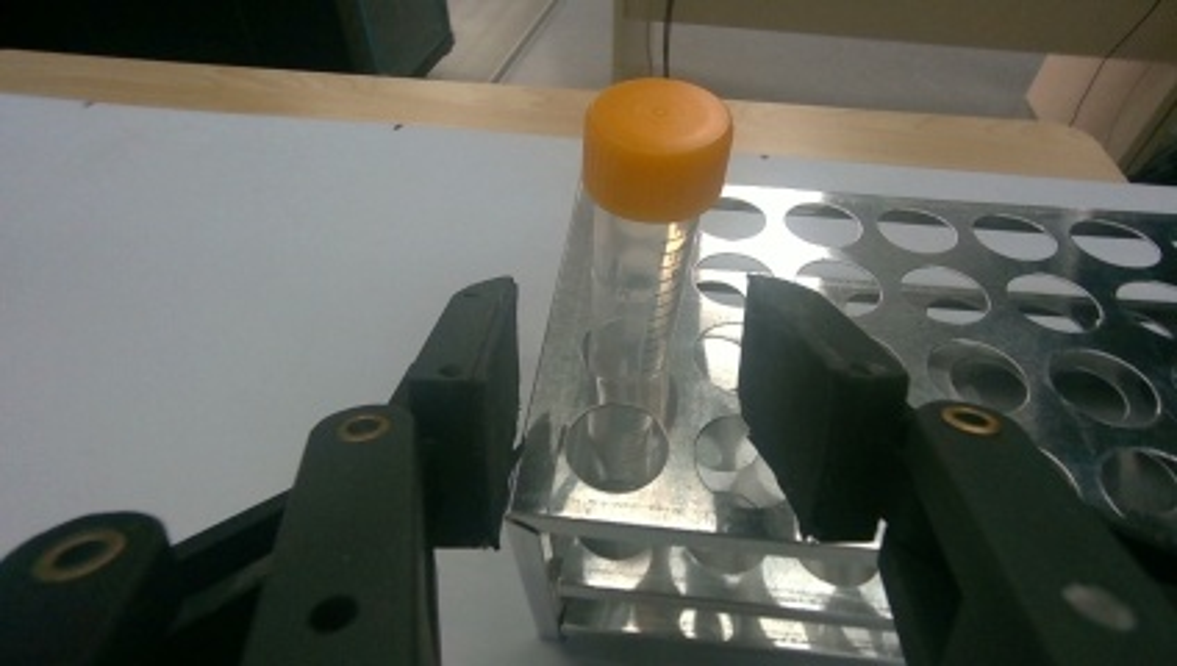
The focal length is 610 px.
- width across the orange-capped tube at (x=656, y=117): 2.0 cm
